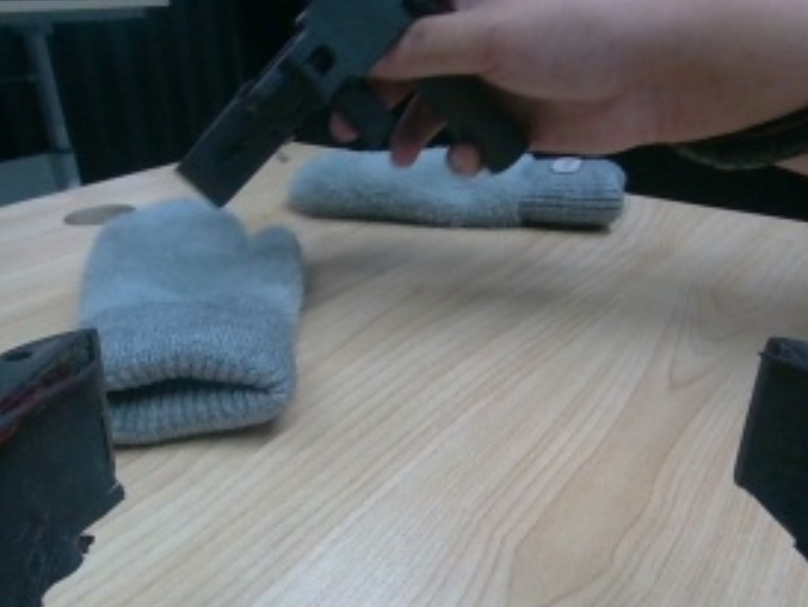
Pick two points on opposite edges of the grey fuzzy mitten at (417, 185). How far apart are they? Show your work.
Physical size: about 21.0 cm
Opposite edges: (295, 178), (623, 199)
Size in the image = sqrt((623 - 295)^2 + (199 - 178)^2) = 329 px
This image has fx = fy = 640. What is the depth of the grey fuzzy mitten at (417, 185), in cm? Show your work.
Depth = focal length * physical size / size in the image = 640 * 21.0 / 329 = 40.9 cm
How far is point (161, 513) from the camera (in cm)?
19.0
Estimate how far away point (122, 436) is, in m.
0.217
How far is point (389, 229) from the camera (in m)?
0.411
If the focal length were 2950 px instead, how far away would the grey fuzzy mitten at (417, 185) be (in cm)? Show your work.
Depth = focal length * physical size / size in the image = 2950 * 21.0 / 329 = 188.3 cm
